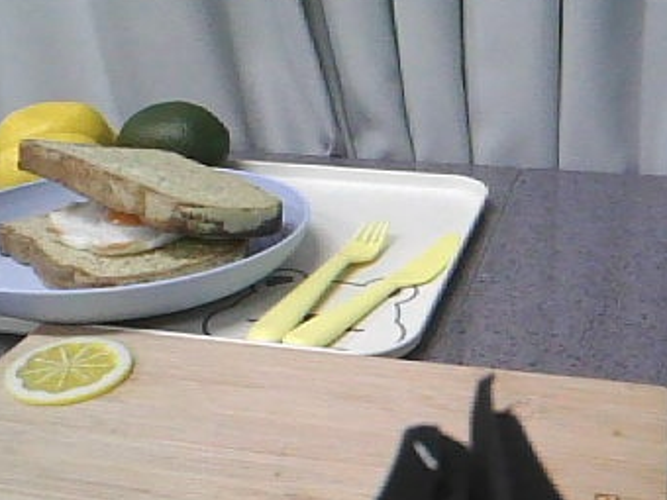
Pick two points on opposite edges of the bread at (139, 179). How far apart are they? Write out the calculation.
Real size: about 16.2 cm
Edges: (26, 139), (275, 229)
Apparent size = sqrt((275 - 26)^2 + (229 - 139)^2) = 265 px
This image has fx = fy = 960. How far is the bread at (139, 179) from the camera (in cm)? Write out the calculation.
Depth = focal length * real size / apparent size = 960 * 16.2 / 265 = 58.7 cm
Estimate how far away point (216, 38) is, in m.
0.801
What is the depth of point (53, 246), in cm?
56.0
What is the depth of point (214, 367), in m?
0.475
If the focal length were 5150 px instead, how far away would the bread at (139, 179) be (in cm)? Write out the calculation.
Depth = focal length * real size / apparent size = 5150 * 16.2 / 265 = 314.8 cm
